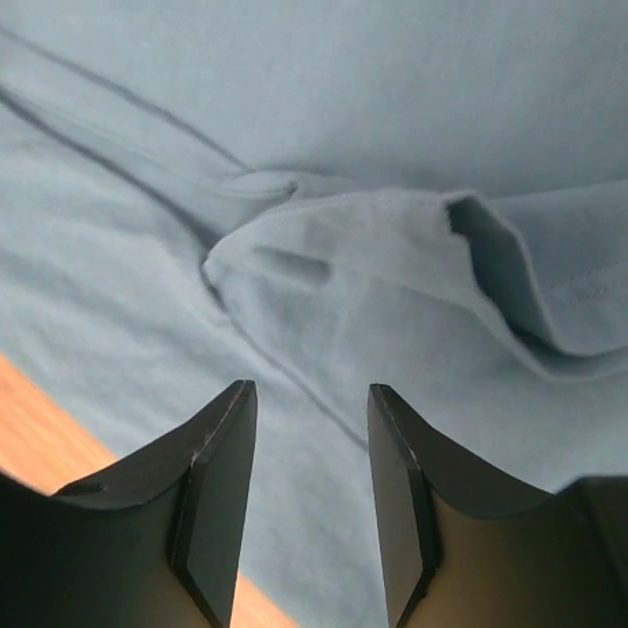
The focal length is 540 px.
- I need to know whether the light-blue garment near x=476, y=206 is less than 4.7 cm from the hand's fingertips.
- nope
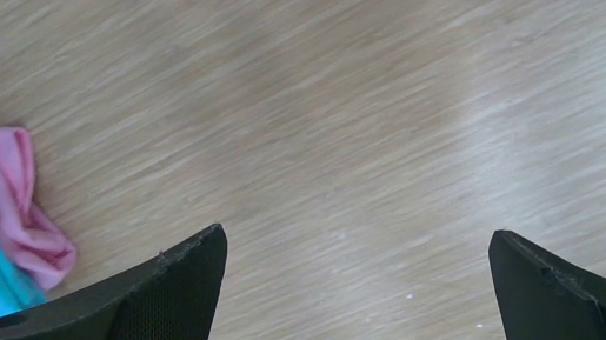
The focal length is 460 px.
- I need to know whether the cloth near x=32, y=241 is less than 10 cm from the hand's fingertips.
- nope
